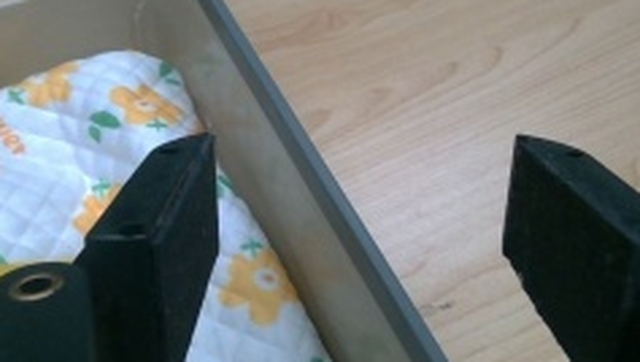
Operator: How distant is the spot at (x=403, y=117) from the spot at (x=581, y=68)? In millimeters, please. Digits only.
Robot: 118
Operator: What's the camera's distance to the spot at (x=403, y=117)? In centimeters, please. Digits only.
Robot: 30.9
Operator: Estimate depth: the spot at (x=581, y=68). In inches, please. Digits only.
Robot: 13.4
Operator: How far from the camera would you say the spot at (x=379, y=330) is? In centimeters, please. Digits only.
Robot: 17.1
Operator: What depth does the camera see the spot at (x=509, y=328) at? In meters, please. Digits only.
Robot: 0.254
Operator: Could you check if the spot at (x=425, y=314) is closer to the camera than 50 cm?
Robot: yes
